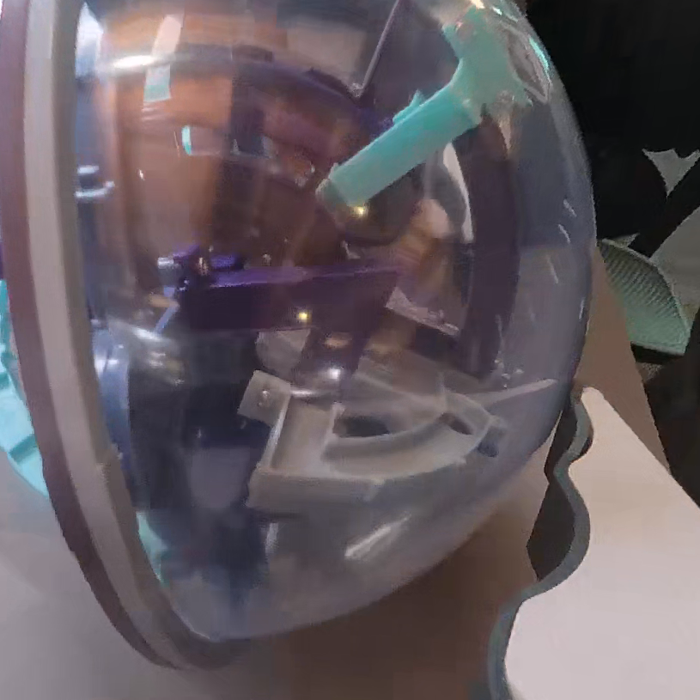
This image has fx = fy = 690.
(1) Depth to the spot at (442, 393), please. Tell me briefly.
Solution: The estimated depth of the spot at (442, 393) from the camera is 11.0 centimeters.
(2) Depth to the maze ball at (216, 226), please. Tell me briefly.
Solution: The estimated depth of the maze ball at (216, 226) from the camera is 9.7 centimeters.
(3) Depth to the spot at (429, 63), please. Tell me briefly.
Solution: The estimated depth of the spot at (429, 63) from the camera is 11.5 centimeters.
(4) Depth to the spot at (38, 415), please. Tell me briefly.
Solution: The estimated depth of the spot at (38, 415) from the camera is 7.8 centimeters.
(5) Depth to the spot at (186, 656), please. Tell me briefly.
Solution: The estimated depth of the spot at (186, 656) from the camera is 10.0 centimeters.
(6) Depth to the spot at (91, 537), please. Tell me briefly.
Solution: The estimated depth of the spot at (91, 537) from the camera is 8.2 centimeters.
